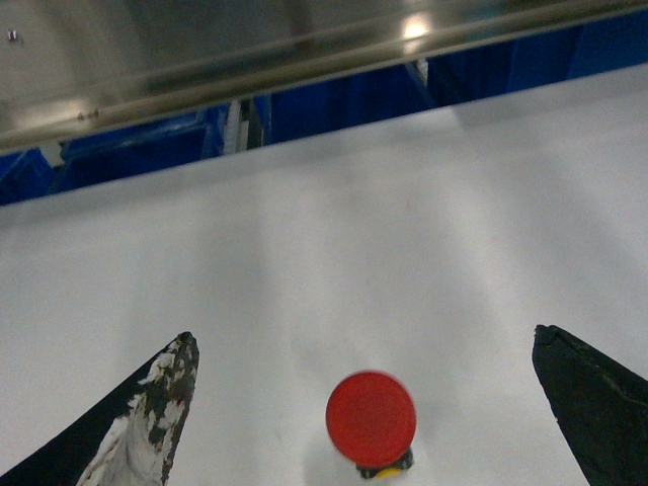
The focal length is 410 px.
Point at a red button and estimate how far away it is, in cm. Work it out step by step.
Pixel: (371, 417)
Opposite edges: (329, 433), (415, 413)
Size in the image = √((415 − 329)² + (433 − 413)²) = 88 px
Physical size ≈ 3.7 cm
Depth = focal length × physical size / size in the image = 410 × 3.7 / 88 = 17.2 cm
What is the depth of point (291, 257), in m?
0.317
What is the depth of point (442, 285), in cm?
28.5
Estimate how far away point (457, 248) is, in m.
0.299
